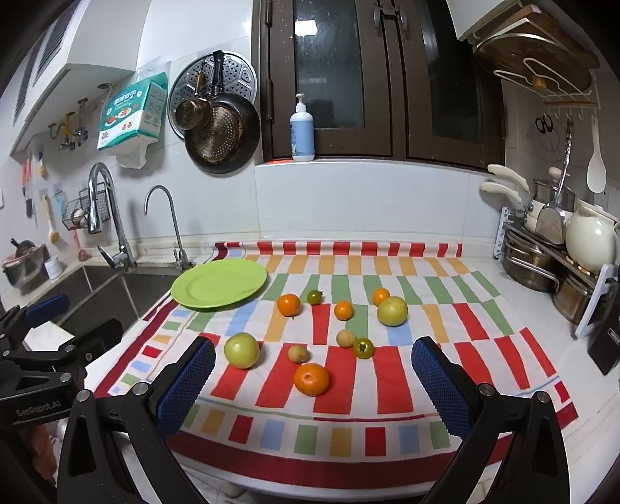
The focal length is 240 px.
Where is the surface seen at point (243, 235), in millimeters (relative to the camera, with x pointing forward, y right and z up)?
(677, -206, 92)

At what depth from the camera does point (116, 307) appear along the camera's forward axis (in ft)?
1.515

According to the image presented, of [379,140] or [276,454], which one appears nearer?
[276,454]

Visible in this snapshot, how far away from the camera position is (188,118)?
438mm

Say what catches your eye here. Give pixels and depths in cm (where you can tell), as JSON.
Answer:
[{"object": "striped cloth", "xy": [349, 423], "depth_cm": 22.7}, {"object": "green plate", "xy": [219, 288], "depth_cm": 49.9}, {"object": "white jug", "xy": [589, 240]}, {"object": "green apple", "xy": [241, 350], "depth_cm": 29.0}, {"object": "soap bottle", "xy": [302, 130], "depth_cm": 53.6}]

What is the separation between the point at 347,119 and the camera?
1.888 ft

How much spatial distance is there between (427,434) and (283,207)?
594 mm

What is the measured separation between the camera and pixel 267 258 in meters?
0.640

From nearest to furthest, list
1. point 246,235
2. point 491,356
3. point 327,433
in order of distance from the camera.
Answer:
1. point 327,433
2. point 491,356
3. point 246,235

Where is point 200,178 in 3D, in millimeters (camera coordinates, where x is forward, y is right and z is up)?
(609, -329, 259)

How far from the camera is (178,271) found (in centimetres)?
63.3

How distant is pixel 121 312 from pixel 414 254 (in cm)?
79.0

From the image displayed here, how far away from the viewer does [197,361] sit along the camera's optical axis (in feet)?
0.285

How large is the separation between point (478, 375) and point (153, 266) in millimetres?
885

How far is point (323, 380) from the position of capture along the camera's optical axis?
0.844ft

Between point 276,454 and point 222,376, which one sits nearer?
point 276,454

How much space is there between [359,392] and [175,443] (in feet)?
0.778

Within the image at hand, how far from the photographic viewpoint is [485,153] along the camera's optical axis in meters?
0.537
